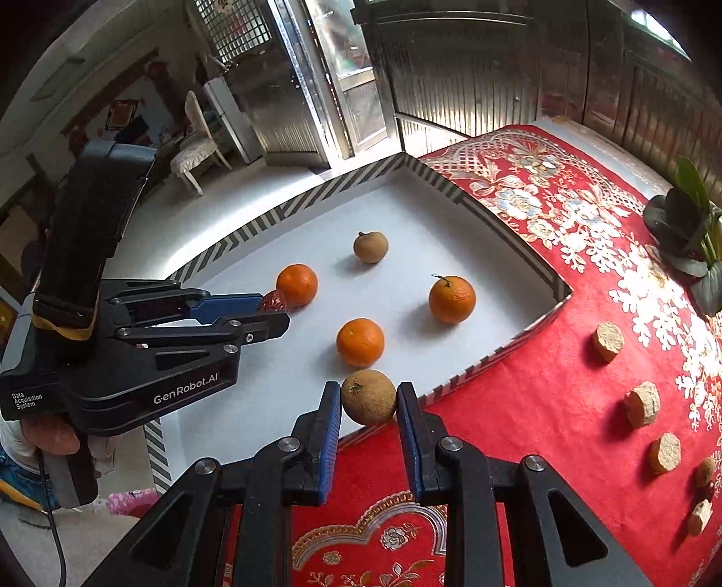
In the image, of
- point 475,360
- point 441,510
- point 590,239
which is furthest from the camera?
point 590,239

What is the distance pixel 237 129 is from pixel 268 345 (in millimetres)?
2636

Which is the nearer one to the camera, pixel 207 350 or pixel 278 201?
pixel 207 350

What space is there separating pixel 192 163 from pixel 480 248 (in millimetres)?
2798

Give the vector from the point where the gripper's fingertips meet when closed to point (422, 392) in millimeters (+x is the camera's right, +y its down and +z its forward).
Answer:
(37, 10, 44)

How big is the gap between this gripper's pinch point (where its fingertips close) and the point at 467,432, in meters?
0.077

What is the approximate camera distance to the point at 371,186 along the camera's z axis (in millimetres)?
279

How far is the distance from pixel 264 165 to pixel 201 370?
2.550 m

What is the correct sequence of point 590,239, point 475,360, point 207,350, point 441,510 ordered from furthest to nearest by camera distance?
point 590,239
point 475,360
point 441,510
point 207,350

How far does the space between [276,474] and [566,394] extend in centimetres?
18.3

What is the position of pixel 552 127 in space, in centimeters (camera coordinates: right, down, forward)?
(33.1, -33.9, 31.1)

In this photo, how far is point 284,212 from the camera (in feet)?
0.856

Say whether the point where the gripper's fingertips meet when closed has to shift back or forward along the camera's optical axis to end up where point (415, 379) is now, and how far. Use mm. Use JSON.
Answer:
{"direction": "forward", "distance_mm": 50}

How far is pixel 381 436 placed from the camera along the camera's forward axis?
6.56 inches

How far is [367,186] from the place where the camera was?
10.94 inches

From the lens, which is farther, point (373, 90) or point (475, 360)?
point (373, 90)

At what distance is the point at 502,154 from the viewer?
281mm

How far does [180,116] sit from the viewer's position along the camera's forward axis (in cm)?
270.7

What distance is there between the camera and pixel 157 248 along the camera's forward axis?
73.61 inches

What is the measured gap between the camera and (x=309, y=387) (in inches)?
7.57

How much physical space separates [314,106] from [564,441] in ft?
6.430

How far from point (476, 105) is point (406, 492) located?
886 millimetres

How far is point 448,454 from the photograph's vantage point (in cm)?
7.1

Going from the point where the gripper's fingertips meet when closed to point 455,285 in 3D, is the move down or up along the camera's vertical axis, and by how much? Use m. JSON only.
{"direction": "up", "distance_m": 0.059}

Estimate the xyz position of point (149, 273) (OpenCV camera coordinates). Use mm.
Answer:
(-1699, -376, 1711)

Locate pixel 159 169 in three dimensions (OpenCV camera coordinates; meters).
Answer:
(-2.911, -2.174, 2.737)

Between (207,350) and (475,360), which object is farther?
(475,360)
